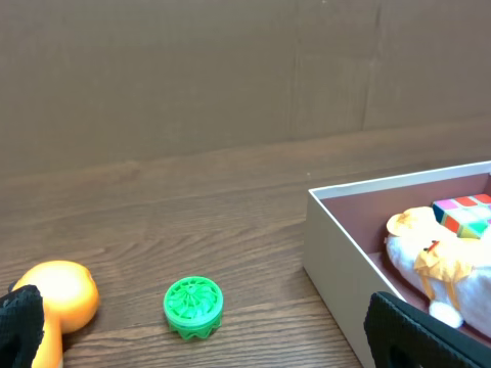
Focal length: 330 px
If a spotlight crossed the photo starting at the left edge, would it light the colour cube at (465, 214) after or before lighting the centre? after
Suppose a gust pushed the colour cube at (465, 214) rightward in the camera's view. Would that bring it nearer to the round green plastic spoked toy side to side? no
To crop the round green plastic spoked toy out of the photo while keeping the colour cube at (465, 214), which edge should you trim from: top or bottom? bottom
